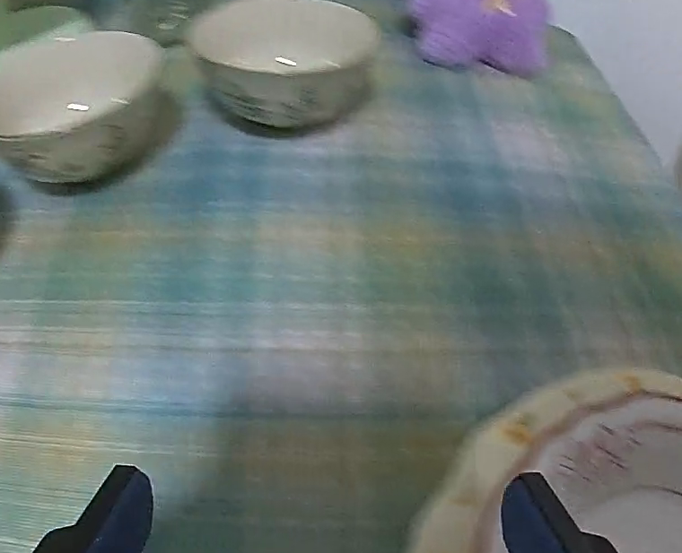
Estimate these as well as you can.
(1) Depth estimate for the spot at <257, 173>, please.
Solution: I'd estimate 340 mm.
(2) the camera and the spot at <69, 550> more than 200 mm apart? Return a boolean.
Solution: false
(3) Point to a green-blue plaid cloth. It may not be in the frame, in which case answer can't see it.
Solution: <229, 258>
